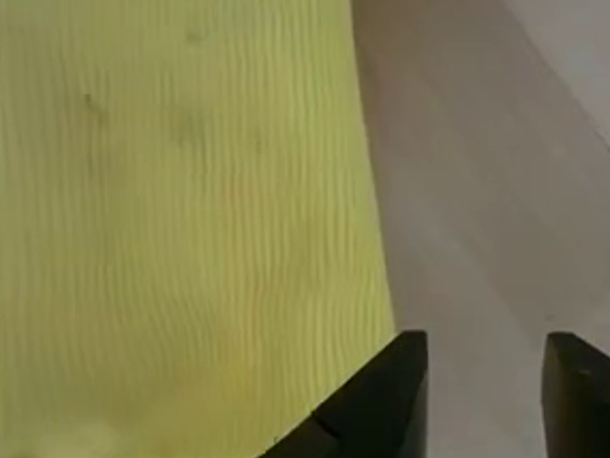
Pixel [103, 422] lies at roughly 13.8 centimeters from the camera.
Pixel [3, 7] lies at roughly 13.9 centimeters from the camera.
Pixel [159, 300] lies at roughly 14.0 centimeters from the camera.
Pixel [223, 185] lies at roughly 14.5 centimeters from the camera.
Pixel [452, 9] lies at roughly 18.1 centimeters from the camera.
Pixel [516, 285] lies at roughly 17.0 centimeters from the camera.
